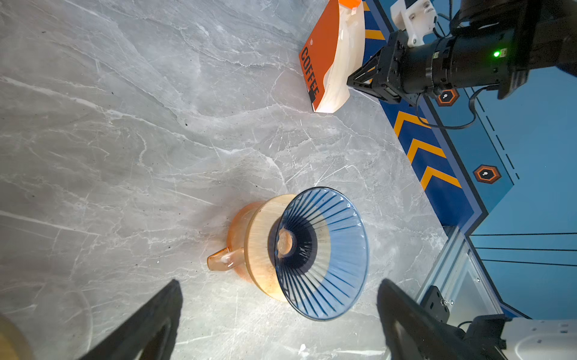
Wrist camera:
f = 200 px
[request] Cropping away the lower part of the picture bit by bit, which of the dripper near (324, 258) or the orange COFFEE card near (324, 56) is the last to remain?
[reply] the orange COFFEE card
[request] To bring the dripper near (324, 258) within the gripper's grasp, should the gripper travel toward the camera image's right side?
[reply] yes
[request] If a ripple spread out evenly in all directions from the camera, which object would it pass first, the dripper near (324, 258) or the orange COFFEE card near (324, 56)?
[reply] the dripper
